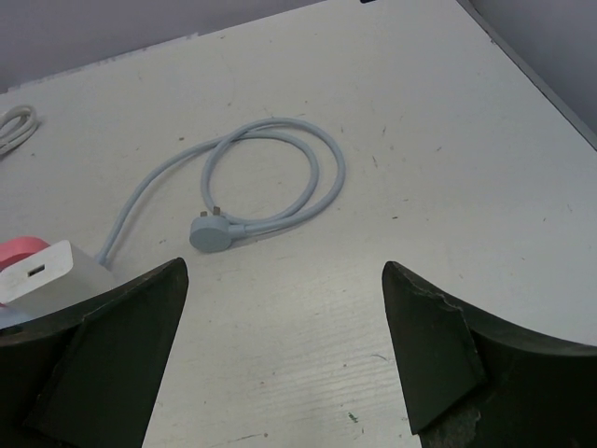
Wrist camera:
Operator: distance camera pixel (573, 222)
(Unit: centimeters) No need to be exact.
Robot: Approximately 29 cm.
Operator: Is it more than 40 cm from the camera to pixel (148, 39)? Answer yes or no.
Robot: Yes.
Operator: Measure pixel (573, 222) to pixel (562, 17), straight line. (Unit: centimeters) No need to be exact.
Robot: Approximately 25 cm.
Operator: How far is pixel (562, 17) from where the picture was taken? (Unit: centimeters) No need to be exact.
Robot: Approximately 39 cm.
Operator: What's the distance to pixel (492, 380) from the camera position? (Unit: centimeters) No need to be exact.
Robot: Approximately 7 cm.
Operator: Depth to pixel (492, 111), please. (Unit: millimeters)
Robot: Approximately 373 mm.
